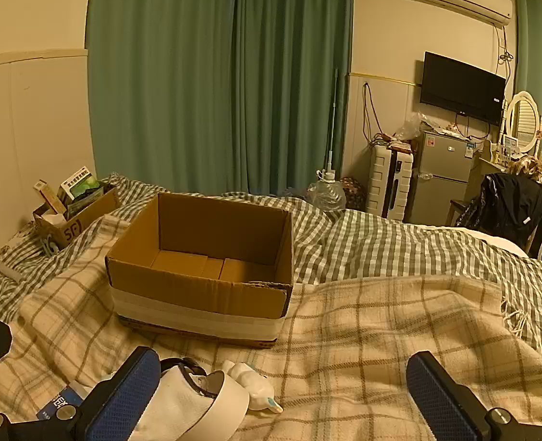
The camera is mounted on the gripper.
1. Which is nearer in depth, the small white figurine at (251, 382) or the point at (531, 191)?
small white figurine at (251, 382)
2. Tell me whether the point at (210, 69) is closer to the camera than the point at (270, 136). Yes or no?
yes
3. From the camera's point of view, is the fridge at (443, 178) or the point at (301, 135) farther away?
point at (301, 135)
4. How far away does the point at (431, 42) sit from the point where this was shot? [feet] Roughly is fine. Leave out the unit.
6
5. which of the point at (225, 421) and the point at (234, 267) does the camera see from farther away
point at (234, 267)
